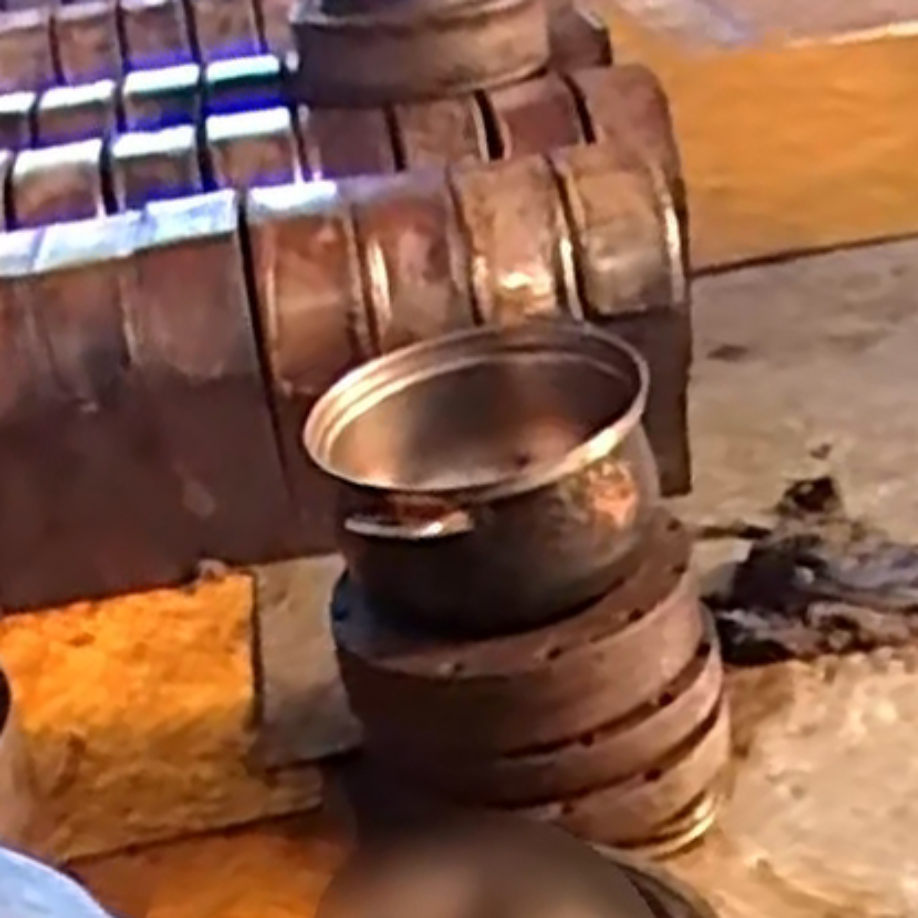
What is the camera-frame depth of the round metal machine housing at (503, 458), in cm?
108.3
